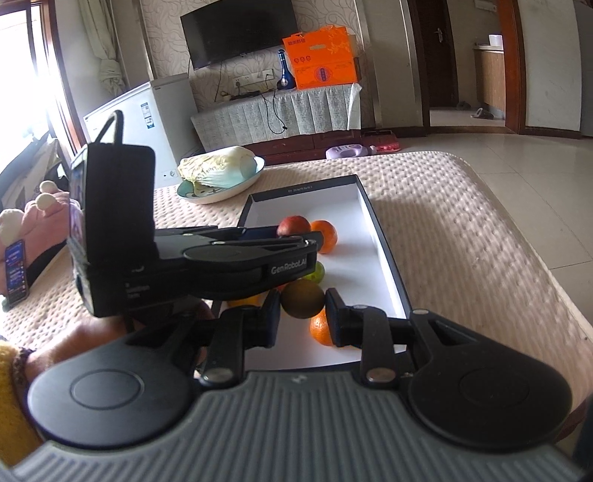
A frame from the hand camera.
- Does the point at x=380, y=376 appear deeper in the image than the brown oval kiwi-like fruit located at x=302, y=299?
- No
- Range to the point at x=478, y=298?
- 9.1 in
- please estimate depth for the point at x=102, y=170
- 3.5 in
